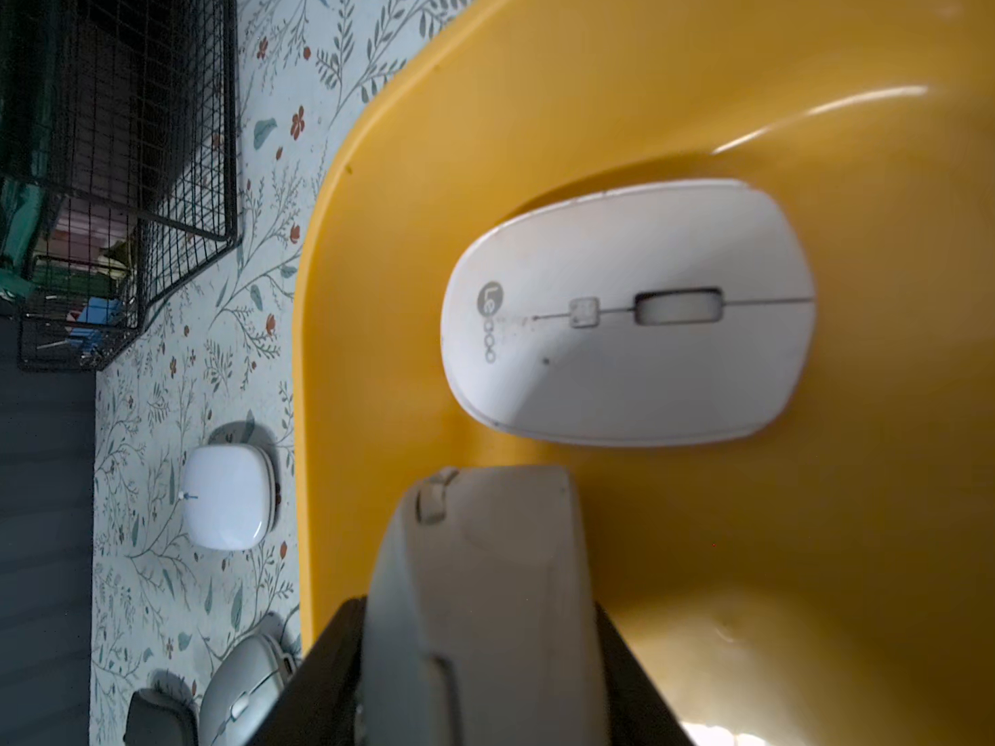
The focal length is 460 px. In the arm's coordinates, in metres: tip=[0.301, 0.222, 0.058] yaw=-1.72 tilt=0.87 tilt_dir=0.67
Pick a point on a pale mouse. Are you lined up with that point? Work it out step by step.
Pale mouse: pixel (490, 586)
Going straight down, the gripper lands at: (584, 565)
Offset right in the image ≈ 0.018 m (as if seen from straight overhead; perspective puts the point's pixel left of the landing spot)
Offset up in the image ≈ 0.016 m (as if seen from straight overhead; perspective puts the point's pixel below the landing spot)
Image right, in the arm's axes = (cos(yaw), sin(yaw)) = (cos(-1.72), sin(-1.72)) = (-0.149, -0.989)
Image up, in the arm's axes = (-sin(yaw), cos(yaw)) = (0.989, -0.149)
Move = offset right · image right + offset up · image up = 0.018 · (-0.149, -0.989) + 0.016 · (0.989, -0.149) = (0.013, -0.020) m
Target = tip + move = (0.301, 0.222) + (0.013, -0.020) = (0.314, 0.202) m
Distance to move = √(0.013² + (-0.020)²) = 0.024 m
Lined up (within 0.02 m)? 0.024 ≥ 0.02, so no
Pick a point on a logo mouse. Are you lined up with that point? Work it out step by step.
Logo mouse: pixel (625, 318)
Going straight down, the gripper lands at: (584, 565)
Offset right in the image ≈ 0.024 m
Offset up in the image ≈ 0.061 m
Image right, in the arm's axes = (cos(yaw), sin(yaw)) = (cos(-1.72), sin(-1.72)) = (-0.149, -0.989)
Image up, in the arm's axes = (-sin(yaw), cos(yaw)) = (0.989, -0.149)
Move = offset right · image right + offset up · image up = 0.024 · (-0.149, -0.989) + 0.061 · (0.989, -0.149) = (0.057, -0.033) m
Target = tip + move = (0.301, 0.222) + (0.057, -0.033) = (0.358, 0.189) m
Distance to move = √(0.057² + (-0.033)²) = 0.066 m
Lined up (within 0.02 m)? 0.066 ≥ 0.02, so no
